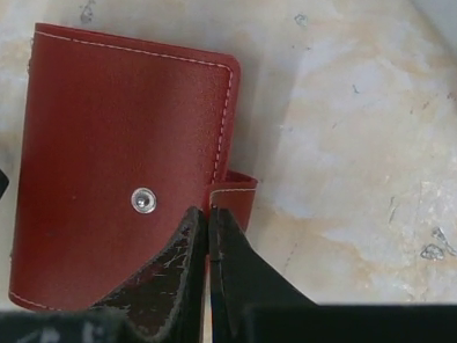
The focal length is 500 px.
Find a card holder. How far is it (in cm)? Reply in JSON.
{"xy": [131, 97], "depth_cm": 16.2}
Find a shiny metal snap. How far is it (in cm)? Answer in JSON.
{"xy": [144, 198], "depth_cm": 16.8}
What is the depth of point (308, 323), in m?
0.033
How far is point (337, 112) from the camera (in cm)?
18.0
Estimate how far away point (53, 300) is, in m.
0.183
